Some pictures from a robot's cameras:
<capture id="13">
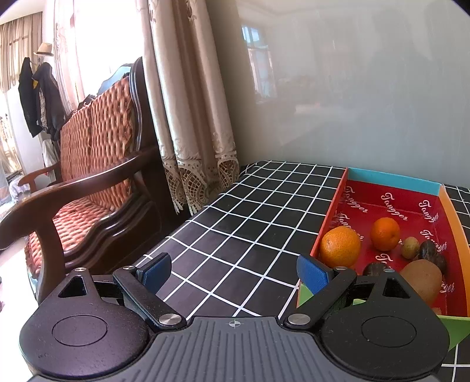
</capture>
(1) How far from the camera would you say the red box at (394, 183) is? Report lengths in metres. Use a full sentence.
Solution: Along the camera's viewing axis, the red box at (394, 183) is 0.269 m out.
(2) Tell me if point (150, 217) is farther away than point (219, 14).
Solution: Yes
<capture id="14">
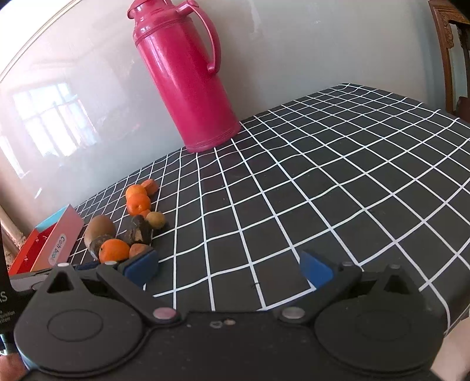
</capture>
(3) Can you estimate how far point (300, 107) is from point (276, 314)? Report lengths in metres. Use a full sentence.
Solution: distance from point (276, 314) to point (300, 107) is roughly 0.483 m
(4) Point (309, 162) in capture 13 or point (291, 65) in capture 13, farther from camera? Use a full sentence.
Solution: Of point (309, 162) in capture 13 and point (291, 65) in capture 13, the more remote from the camera is point (309, 162) in capture 13.
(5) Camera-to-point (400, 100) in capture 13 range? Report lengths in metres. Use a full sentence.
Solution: The range from the camera to point (400, 100) in capture 13 is 0.324 m.
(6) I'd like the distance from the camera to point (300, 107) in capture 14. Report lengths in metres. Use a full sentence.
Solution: Looking through the camera, point (300, 107) in capture 14 is about 0.448 m away.
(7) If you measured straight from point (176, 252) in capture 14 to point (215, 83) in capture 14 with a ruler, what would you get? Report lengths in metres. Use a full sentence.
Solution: A string stretched from point (176, 252) in capture 14 to point (215, 83) in capture 14 would measure 0.329 m.
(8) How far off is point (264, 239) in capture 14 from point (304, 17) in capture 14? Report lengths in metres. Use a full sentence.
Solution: The distance from point (304, 17) in capture 14 to point (264, 239) in capture 14 is 0.572 m.
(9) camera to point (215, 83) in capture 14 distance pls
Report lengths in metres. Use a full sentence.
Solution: The distance between the lens and point (215, 83) in capture 14 is 0.391 m.
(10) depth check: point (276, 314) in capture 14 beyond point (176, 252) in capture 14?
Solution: No
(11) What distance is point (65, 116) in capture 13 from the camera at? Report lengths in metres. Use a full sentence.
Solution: The range from the camera to point (65, 116) in capture 13 is 1.362 m.
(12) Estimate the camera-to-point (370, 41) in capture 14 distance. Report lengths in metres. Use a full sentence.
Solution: Measured from the camera, point (370, 41) in capture 14 is 0.432 m away.
